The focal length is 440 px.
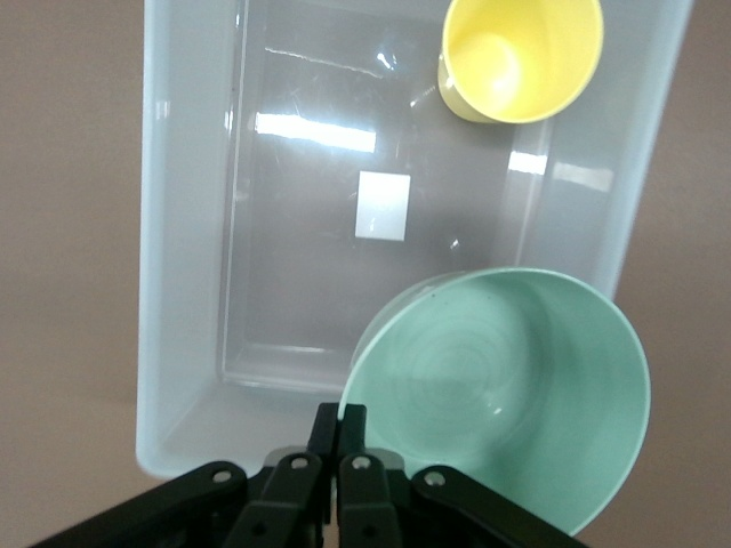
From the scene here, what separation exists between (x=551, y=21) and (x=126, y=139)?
27.8 centimetres

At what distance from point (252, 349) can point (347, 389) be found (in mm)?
205

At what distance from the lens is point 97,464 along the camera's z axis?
0.36 meters

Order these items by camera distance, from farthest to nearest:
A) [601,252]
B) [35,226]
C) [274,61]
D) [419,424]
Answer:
1. [35,226]
2. [274,61]
3. [601,252]
4. [419,424]

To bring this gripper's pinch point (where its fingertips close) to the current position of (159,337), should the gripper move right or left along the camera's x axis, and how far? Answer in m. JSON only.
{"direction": "left", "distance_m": 0.106}

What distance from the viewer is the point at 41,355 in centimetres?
33.7

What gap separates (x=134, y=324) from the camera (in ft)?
1.09

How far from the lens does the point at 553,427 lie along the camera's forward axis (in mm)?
192

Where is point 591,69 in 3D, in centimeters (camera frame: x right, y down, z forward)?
(10.9, -10.3, 21.5)

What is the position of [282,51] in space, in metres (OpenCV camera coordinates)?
(-0.057, -0.150, 0.291)

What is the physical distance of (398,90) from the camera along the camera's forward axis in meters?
0.30

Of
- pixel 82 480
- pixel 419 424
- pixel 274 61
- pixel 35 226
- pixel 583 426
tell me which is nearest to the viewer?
pixel 583 426

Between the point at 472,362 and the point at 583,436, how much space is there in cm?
5.3

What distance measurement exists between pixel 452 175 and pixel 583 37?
0.368 ft

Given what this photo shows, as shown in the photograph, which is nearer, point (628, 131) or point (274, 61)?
point (628, 131)

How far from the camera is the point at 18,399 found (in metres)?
0.34

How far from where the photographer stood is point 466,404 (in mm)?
206

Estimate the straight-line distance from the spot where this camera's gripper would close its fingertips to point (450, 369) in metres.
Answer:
0.06

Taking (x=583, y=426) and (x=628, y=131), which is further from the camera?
(x=628, y=131)

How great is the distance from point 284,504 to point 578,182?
249 mm

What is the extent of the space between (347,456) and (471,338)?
0.09 m

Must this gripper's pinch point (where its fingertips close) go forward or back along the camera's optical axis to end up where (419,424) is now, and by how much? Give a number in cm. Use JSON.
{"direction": "forward", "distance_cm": 4.0}

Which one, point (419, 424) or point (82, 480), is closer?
point (419, 424)

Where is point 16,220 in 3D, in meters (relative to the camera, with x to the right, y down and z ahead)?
(-0.253, -0.042, 0.315)

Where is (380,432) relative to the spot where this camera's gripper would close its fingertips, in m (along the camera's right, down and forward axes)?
(0.016, 0.006, 0.032)

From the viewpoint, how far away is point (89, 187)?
1.016ft

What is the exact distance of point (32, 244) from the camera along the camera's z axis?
319mm
